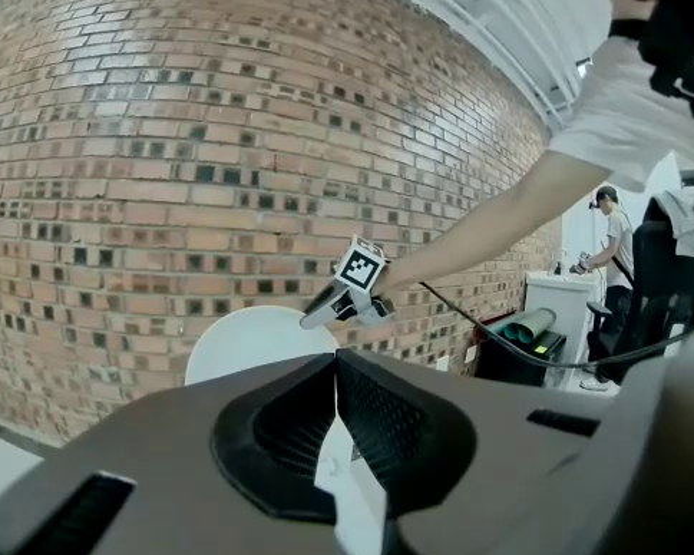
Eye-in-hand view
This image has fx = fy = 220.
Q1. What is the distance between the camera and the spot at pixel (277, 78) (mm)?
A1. Roughly 492mm.

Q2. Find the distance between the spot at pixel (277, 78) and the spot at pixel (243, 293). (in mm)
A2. Roughly 686mm.

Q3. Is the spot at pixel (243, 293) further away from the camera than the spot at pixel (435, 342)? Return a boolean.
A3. False

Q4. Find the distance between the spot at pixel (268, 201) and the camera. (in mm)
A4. Roughly 564mm.

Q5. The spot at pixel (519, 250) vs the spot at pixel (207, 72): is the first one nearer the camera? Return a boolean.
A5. False

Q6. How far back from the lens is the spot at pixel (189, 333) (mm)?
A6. Roughly 529mm.

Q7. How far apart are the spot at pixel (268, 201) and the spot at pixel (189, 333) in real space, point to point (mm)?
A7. Roughly 443mm.

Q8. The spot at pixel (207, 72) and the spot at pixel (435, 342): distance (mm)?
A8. Roughly 1360mm.

